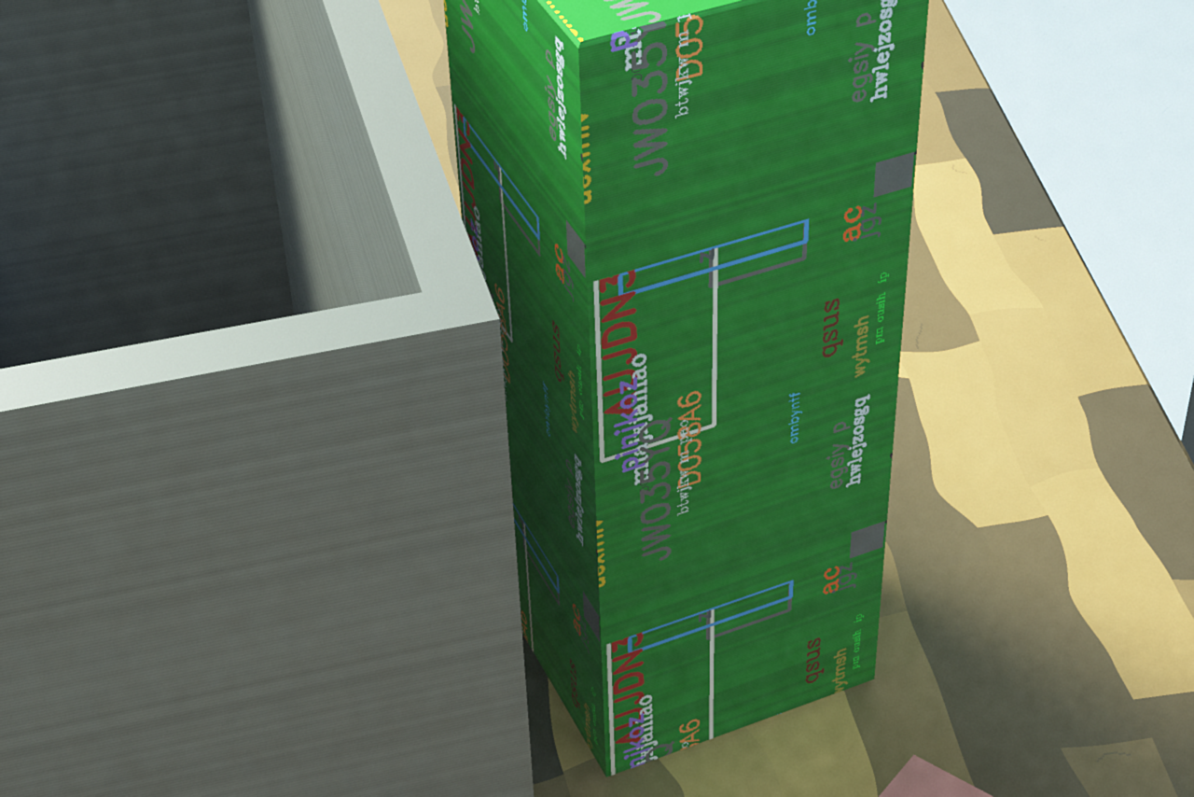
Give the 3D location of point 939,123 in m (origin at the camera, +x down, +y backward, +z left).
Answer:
(-0.093, -0.738, -0.116)

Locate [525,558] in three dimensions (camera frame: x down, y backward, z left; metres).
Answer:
(0.039, -0.536, 0.018)

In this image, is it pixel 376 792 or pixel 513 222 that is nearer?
pixel 376 792

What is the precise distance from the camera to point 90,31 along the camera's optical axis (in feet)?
1.914

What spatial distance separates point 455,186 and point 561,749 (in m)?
0.245

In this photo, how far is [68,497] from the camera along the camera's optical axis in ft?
1.005

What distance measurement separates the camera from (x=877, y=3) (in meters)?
0.416

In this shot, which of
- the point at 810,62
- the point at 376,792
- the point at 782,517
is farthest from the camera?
the point at 782,517

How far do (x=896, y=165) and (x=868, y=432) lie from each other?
0.071 metres

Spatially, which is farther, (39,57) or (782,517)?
(39,57)

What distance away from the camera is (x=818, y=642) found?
52.7 cm

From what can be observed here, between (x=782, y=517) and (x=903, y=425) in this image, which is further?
(x=903, y=425)

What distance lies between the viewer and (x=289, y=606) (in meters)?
0.330

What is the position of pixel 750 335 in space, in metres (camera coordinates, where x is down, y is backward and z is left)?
(-0.013, -0.455, -0.032)

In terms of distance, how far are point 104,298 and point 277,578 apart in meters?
0.331

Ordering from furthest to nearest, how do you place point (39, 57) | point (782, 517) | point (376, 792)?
point (39, 57) > point (782, 517) > point (376, 792)

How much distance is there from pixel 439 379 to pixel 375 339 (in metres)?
0.012

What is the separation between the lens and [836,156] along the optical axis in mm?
435

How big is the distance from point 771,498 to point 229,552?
192 millimetres

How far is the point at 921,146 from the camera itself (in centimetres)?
72.7

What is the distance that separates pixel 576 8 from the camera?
15.84 inches

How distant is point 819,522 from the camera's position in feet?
1.642

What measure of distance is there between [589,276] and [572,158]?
0.025 m
